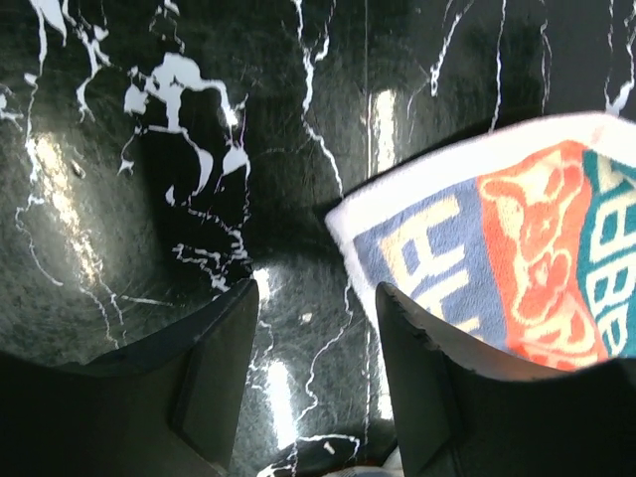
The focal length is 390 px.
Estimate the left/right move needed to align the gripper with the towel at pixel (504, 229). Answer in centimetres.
8.5 to the right

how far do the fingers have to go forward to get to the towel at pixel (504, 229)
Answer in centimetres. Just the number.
3.6

